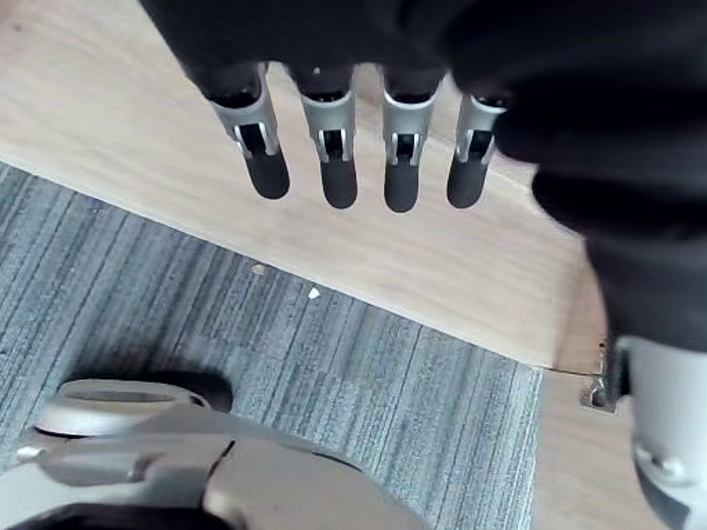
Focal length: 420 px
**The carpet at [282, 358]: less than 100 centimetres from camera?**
yes

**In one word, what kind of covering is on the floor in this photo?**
Carpet

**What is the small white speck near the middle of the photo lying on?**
The small white speck is lying on the grey striped carpet.

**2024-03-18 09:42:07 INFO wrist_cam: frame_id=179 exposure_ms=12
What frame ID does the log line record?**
Frame ID 179

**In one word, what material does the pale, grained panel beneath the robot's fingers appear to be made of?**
Wood

